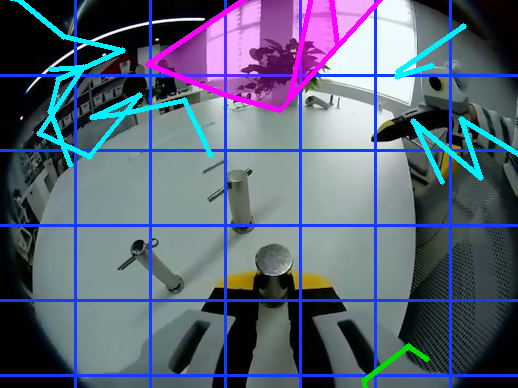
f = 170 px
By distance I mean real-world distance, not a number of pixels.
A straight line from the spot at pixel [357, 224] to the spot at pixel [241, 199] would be 5 inches long.
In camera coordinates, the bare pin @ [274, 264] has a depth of 3 inches.
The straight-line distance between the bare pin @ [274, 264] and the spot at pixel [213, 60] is 169 inches.
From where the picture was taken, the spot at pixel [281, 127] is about 18 inches away.
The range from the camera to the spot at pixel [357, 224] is 7 inches.
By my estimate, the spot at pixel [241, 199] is 6 inches from the camera.
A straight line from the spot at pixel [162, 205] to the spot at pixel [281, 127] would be 15 inches long.
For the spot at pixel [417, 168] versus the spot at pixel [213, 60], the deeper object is the spot at pixel [213, 60].
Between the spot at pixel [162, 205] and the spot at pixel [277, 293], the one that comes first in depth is the spot at pixel [277, 293].
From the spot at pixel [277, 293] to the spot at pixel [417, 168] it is 58 inches.
